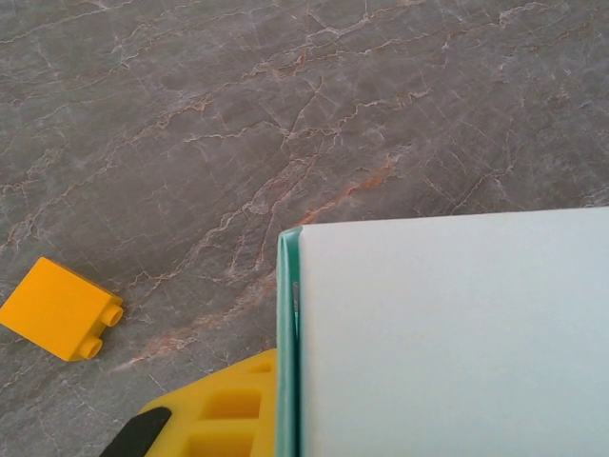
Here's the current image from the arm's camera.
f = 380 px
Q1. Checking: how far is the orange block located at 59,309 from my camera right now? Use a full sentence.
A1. The distance between the lens and the orange block located at 59,309 is 6.4 inches.

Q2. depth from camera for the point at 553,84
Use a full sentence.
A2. The estimated depth of the point at 553,84 from the camera is 9.5 inches.

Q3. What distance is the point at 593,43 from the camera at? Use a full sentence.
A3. The point at 593,43 lies at roughly 10.0 inches from the camera.

